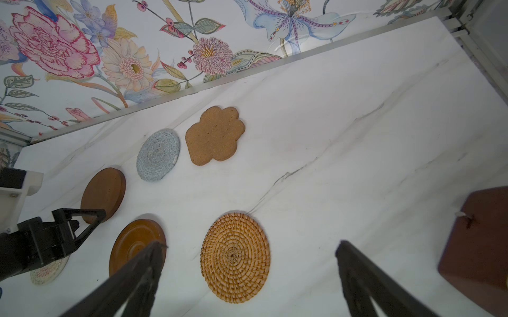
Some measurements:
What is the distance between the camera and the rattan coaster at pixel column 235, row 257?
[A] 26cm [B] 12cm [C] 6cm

A

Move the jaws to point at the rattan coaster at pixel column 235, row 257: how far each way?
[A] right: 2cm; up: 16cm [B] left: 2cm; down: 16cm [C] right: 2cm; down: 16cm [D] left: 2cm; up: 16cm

B

